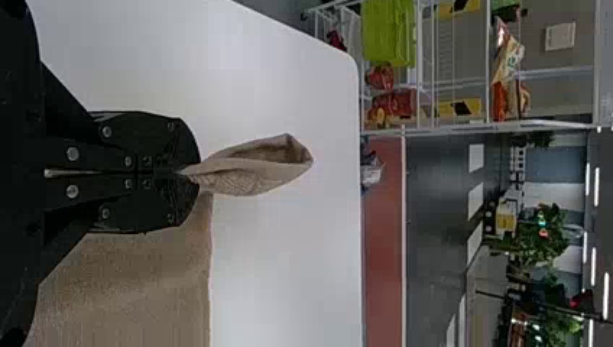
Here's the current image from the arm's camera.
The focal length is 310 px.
The photo places point (577, 259) at a depth of 7.81 m.
The distance from the camera to point (266, 250) is 0.41 m.
In this image, the depth of point (301, 320) is roughly 0.47 m.
The camera sees point (328, 171) at a depth of 0.52 m.
Point (566, 166) has a depth from the camera of 8.40 m.
The z-distance from the camera to point (506, 207) is 8.17 m.
